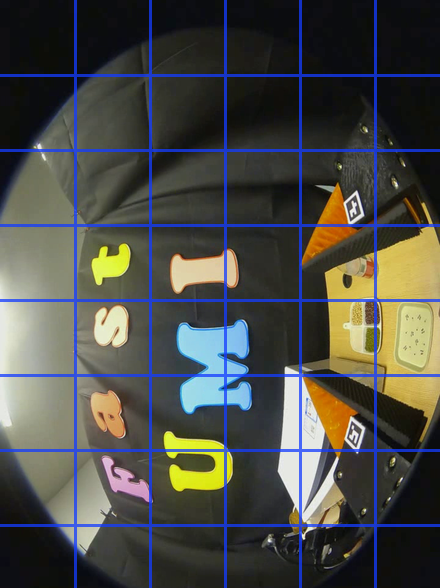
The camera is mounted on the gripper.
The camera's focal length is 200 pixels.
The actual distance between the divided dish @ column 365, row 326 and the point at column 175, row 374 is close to 73 cm.
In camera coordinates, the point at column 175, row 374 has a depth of 66 cm.
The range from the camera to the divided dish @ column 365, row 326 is 39 cm.
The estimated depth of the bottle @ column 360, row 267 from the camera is 32 cm.
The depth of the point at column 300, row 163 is 52 cm.
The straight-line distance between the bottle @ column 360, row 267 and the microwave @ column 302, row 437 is 43 cm.
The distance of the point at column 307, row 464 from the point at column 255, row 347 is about 45 cm.
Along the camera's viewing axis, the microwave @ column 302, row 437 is 33 cm out.
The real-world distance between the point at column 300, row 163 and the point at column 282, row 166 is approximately 8 cm.
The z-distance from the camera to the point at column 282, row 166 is 54 cm.
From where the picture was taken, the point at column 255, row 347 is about 67 cm away.
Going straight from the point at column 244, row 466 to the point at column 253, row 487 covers 14 cm.
